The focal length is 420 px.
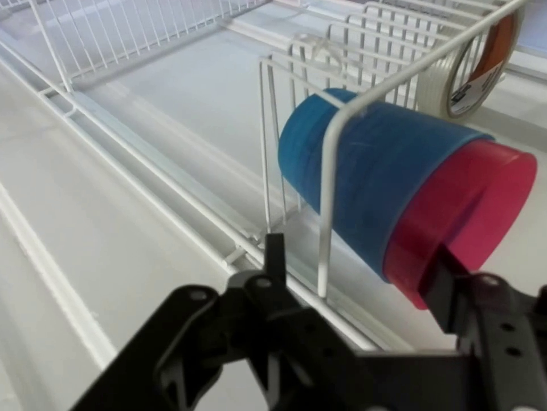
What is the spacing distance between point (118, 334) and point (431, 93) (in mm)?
252

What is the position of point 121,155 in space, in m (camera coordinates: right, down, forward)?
(-0.127, -0.042, 0.351)

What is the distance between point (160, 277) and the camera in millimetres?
258

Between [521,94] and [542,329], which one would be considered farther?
[521,94]

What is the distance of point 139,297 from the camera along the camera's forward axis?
0.250 m

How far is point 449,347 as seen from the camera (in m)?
0.210

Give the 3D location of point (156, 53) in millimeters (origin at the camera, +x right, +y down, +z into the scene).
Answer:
(-137, -177, 490)

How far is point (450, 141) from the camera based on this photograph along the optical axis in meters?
0.167

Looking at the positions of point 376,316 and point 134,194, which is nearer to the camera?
point 376,316

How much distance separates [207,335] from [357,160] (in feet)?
0.341

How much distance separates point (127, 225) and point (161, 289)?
0.065 meters

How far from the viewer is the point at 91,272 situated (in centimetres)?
26.6

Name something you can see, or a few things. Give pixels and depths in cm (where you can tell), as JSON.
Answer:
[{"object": "tape roll", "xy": [470, 62]}, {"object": "pink cup", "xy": [437, 194], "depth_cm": 16.1}]

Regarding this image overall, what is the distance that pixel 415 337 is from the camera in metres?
0.216

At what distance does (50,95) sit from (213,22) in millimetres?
219

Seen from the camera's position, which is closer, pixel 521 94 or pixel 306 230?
pixel 306 230

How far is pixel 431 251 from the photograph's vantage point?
14.8 centimetres

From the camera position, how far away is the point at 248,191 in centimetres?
30.7
